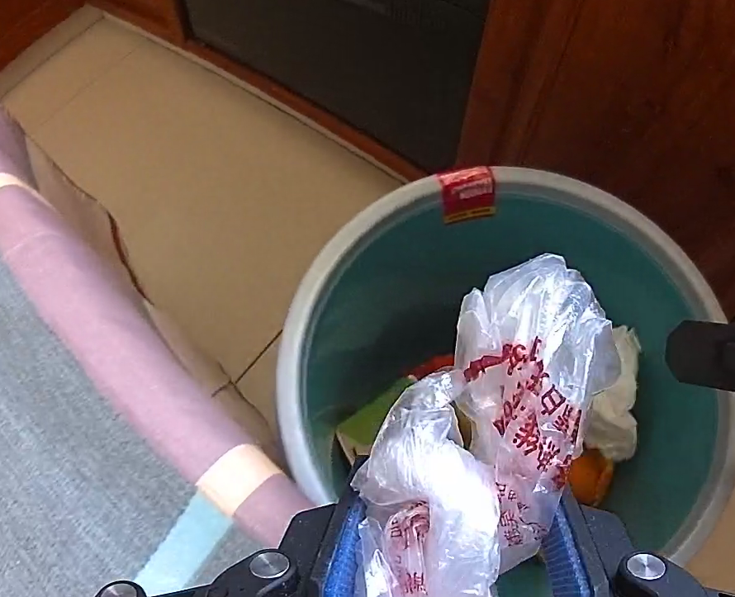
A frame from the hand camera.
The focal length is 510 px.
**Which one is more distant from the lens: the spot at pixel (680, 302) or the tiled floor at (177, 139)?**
tiled floor at (177, 139)

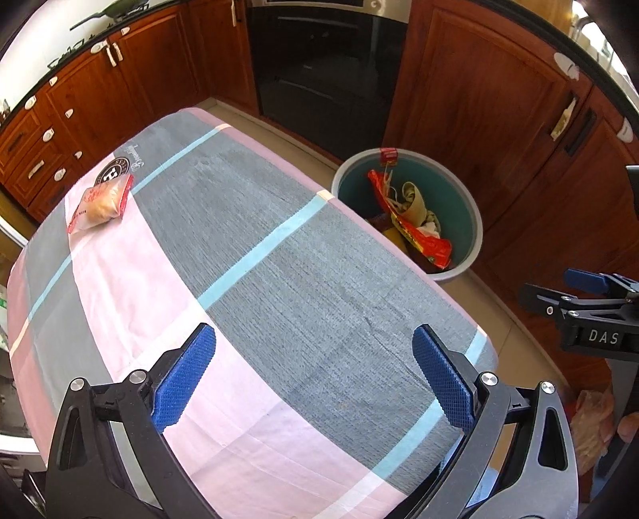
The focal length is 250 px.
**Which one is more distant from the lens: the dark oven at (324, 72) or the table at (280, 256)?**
dark oven

